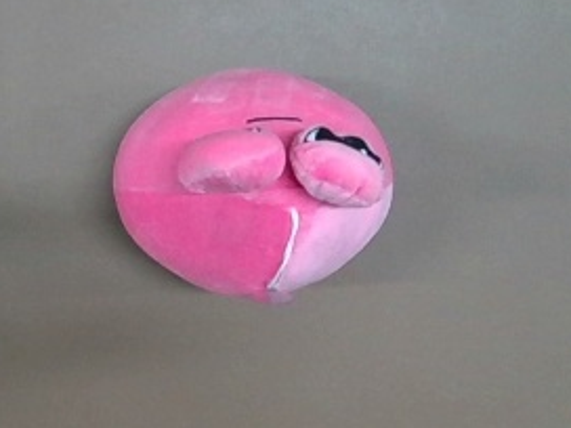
> Is the plush blob more than 0.3 meters in width? Format: JSON
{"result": false}
